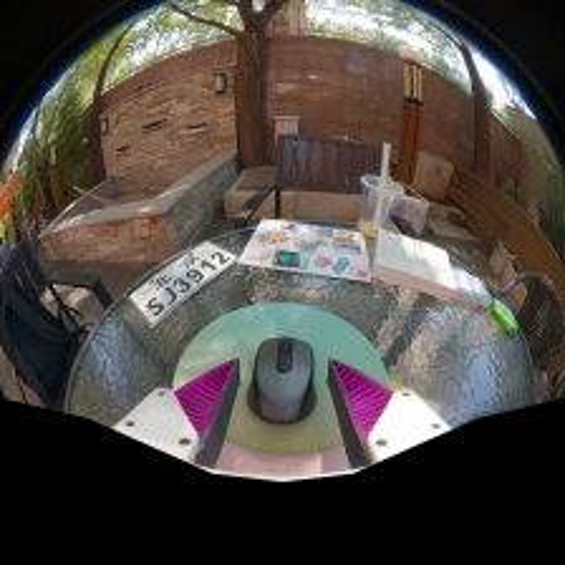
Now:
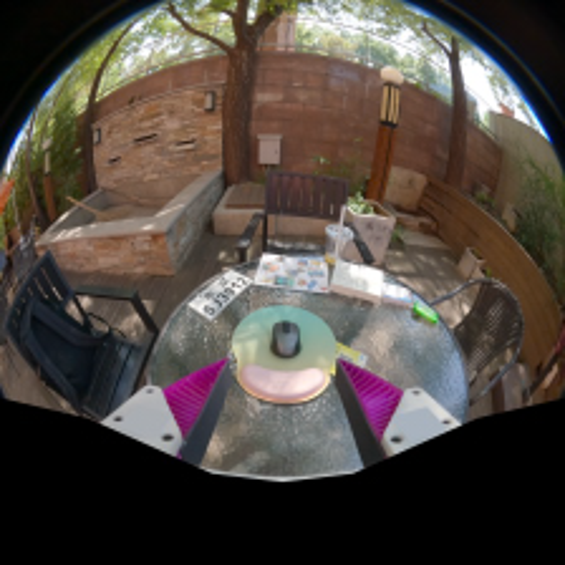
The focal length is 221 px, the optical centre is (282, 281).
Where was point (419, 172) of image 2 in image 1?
[446, 159]
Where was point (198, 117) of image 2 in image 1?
[208, 99]
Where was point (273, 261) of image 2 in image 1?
[277, 228]
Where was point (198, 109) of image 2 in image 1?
[208, 92]
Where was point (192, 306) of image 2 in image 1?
[134, 300]
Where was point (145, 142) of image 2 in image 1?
[154, 128]
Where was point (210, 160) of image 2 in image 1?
[223, 142]
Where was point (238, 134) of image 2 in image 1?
[252, 115]
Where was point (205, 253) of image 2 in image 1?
hidden
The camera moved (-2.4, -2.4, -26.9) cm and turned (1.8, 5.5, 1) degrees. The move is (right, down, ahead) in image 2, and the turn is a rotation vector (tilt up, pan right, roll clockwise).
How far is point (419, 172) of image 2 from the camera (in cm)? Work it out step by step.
Match in image 1: (446, 159)
Lens distortion: too large to triangulate
Depth ≈ 292.2 cm
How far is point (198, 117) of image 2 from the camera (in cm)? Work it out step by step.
Match in image 1: (208, 99)
Lens distortion: too large to triangulate
Depth ≈ 224.2 cm
